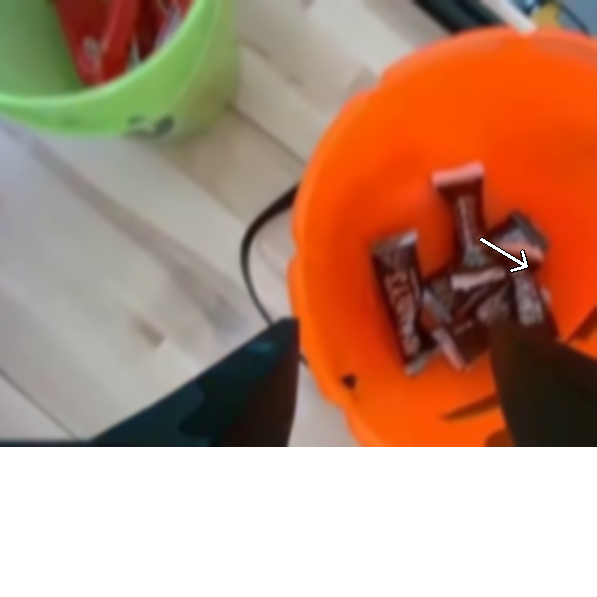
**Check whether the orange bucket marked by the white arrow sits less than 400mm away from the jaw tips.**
Yes

